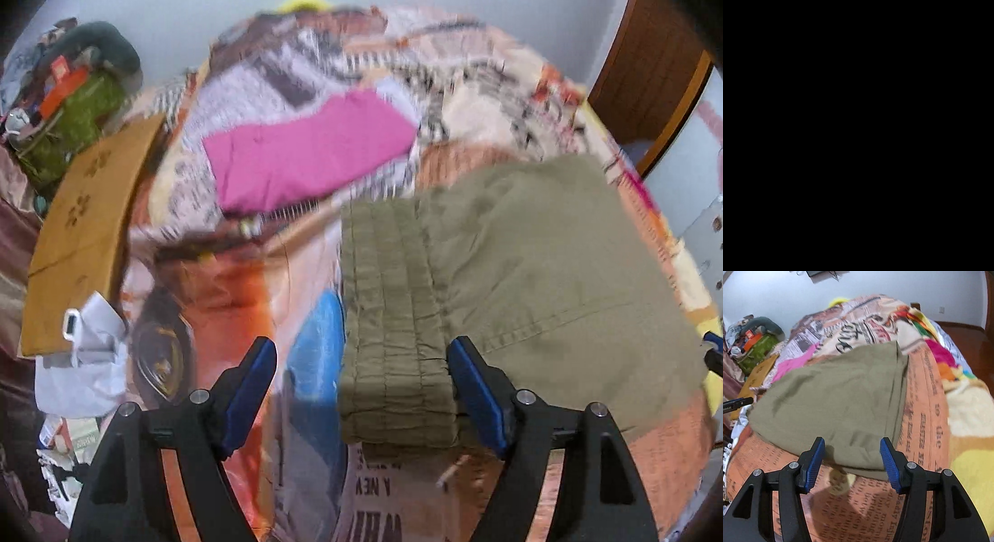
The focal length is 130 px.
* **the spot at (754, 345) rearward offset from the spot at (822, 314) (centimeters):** 38.2
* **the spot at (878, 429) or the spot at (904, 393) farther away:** spot at (904, 393)
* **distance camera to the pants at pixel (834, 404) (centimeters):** 20.2
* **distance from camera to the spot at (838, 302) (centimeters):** 108.1
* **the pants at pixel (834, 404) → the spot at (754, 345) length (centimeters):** 160.6
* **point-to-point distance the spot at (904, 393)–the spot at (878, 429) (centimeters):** 9.8
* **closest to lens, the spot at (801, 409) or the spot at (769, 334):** spot at (801, 409)
